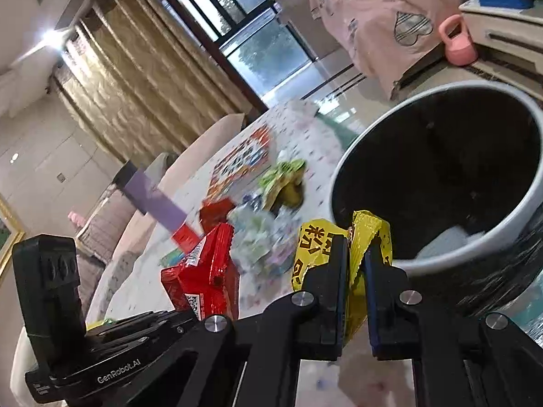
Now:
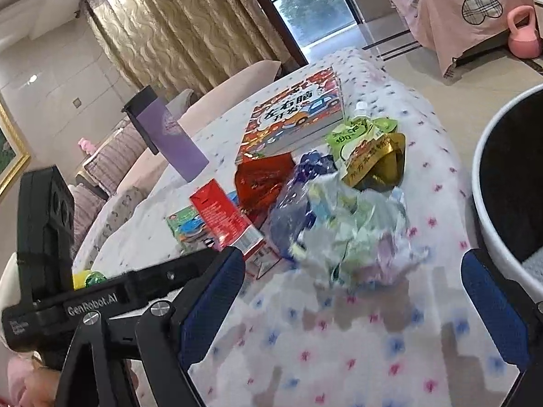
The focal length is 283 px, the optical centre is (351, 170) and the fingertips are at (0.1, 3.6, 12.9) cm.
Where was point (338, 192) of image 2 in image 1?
[246, 215]
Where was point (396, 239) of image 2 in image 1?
[273, 236]
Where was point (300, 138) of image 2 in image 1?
[245, 185]
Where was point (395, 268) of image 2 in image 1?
[276, 252]
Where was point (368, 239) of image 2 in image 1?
[261, 238]
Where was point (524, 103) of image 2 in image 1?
[380, 127]
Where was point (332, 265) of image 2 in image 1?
[249, 258]
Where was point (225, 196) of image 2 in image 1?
[195, 234]
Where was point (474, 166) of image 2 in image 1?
[330, 185]
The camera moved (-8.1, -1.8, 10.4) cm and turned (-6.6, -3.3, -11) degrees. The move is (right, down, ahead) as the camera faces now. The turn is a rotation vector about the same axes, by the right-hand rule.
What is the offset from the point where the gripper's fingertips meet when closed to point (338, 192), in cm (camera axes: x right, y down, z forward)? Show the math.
Match in image 1: (246, 215)
Lens distortion: too large to triangulate
Depth by eye ≈ 16.0 cm
Right of the camera = (x − centre x) × depth / focal length = (338 − 351) × 16.0 / 283 = -0.7 cm
Down from the camera = (y − centre y) × depth / focal length = (192 − 170) × 16.0 / 283 = 1.2 cm
From the fingertips = (right, down, depth) − fingertips = (-0.7, 1.2, 16.0) − (0.1, 3.6, 12.9) = (-0.8, -2.4, 3.1) cm
Is that point where the fingertips would close? no
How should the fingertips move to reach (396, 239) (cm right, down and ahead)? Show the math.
Match in image 1: (273, 236)
Lens distortion: small
Without the rotation = (273, 236) rotated by (6.6, 3.3, 11) degrees = (284, 188)
Shift in x = 284 − 396 = -112 px
Pixels from centre = 284 − 351 = -67 px
Depth = (focal length × move right − pixels from centre × move ahead) / shift = (283 × (-8.1) − (-67) × 10.4) / (-112) = (-2292.3 − (-696.8)) / (-112) = -1595.5 / (-112) = 14.2 cm
Right of the camera = (x − centre x) × depth / focal length = (396 − 351) × 14.2 / 283 = 2.3 cm
Down from the camera = (y − centre y) × depth / focal length = (239 − 170) × 14.2 / 283 = 3.5 cm
From the fingertips = (right, down, depth) − fingertips = (2.3, 3.5, 14.2) − (0.1, 3.6, 12.9) = (2.2, -0.1, 1.3) cm
Is that point where the fingertips would close? maybe
